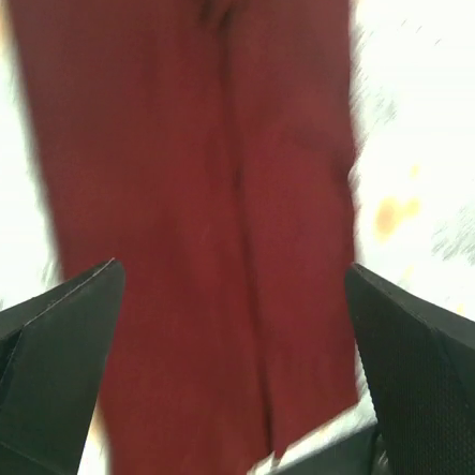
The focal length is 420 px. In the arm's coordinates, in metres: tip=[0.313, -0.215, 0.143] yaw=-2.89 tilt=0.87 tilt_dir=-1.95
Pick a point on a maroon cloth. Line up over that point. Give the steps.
Maroon cloth: pixel (189, 80)
Where the gripper would land: (112, 215)
Gap right in the picture ≈ 0.051 m
Gap up in the picture ≈ 0.079 m
Picture right, in the arm's axes = (cos(yaw), sin(yaw)) = (cos(-2.89), sin(-2.89)) = (-0.969, -0.249)
Picture up, in the arm's axes = (-sin(yaw), cos(yaw)) = (0.249, -0.969)
Move = gap right · picture right + gap up · picture up = 0.051 · (-0.969, -0.249) + 0.079 · (0.249, -0.969) = (-0.030, -0.089) m
New position = tip + move = (0.313, -0.215) + (-0.030, -0.089) = (0.283, -0.304) m
Length of the move = √((-0.030)² + (-0.089)²) = 0.094 m
Already lined up (within 0.02 m)? 0.094 ≥ 0.02, so no
